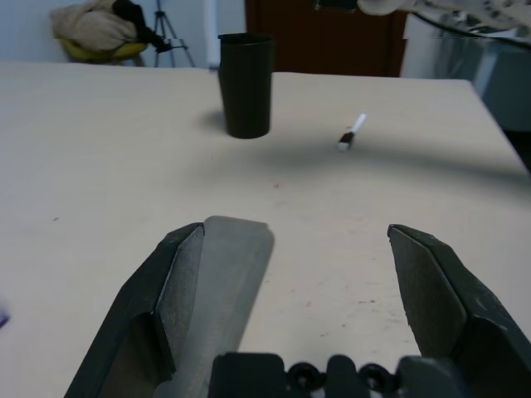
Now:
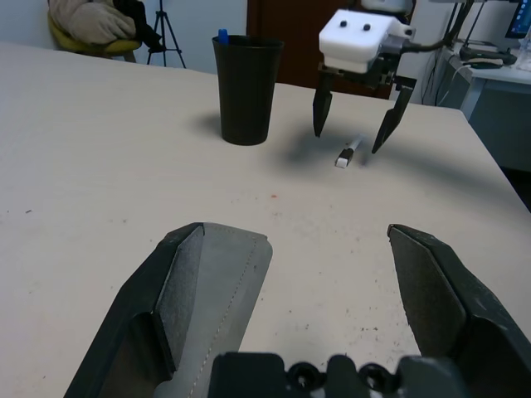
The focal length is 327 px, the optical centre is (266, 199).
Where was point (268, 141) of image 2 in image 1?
[271, 132]
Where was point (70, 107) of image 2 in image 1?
[83, 118]
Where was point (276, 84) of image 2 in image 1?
[275, 74]
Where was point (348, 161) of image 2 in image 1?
[349, 144]
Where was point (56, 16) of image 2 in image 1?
[61, 30]
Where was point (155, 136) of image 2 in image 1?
[163, 138]
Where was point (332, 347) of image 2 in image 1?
[331, 321]
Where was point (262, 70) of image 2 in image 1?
[257, 65]
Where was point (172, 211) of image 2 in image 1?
[182, 208]
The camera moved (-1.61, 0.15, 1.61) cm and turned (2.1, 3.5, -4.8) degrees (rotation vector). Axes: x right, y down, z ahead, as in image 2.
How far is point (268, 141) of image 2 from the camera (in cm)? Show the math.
In image 1: (271, 132)
Lens distortion: small
Without the rotation = (271, 132) rotated by (-2.1, -3.5, 4.8) degrees = (256, 144)
Disparity in x = 256 − 268 = -12 px
Pixels from centre = 256 − 266 = -10 px
Depth = (focal length × move right − pixels from centre × move ahead) / disparity = (327 × (-1.61) − (-10) × 1.61) / (-12) = (-526.47 − (-16.1)) / (-12) = -510.37 / (-12) = 42.5 cm
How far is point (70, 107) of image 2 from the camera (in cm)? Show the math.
In image 1: (83, 118)
Lens distortion: small
Without the rotation = (83, 118) rotated by (-2.1, -3.5, 4.8) degrees = (65, 112)
Disparity in x = 65 − 70 = -5 px, too small to triangulate
Estimated depth ≈ 47.2 cm
